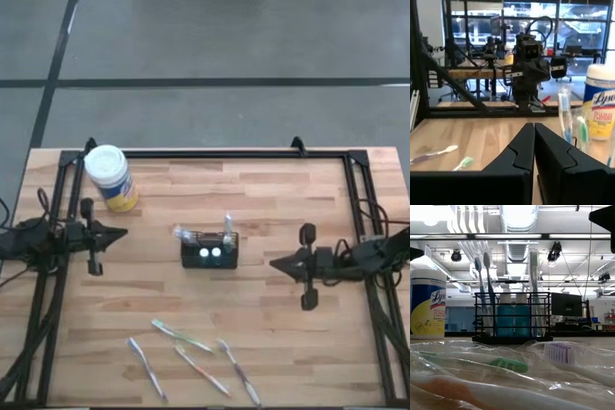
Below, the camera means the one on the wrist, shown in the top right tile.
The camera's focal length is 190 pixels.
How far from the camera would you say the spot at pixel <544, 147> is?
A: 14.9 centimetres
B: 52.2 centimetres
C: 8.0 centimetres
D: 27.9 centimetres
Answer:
C
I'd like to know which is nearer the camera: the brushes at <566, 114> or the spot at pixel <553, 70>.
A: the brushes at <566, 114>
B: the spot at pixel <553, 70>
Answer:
A
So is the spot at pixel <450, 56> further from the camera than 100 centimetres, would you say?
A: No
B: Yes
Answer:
B
